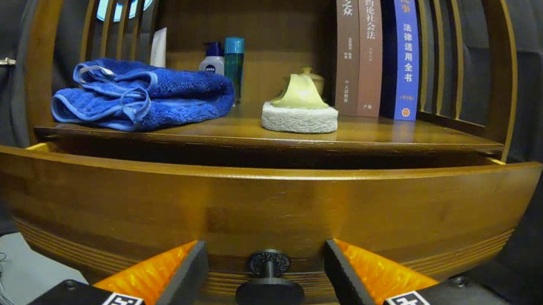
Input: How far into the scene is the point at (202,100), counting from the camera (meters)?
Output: 0.284
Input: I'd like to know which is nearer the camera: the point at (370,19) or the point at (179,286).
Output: point at (179,286)
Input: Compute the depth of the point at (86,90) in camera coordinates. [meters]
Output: 0.216
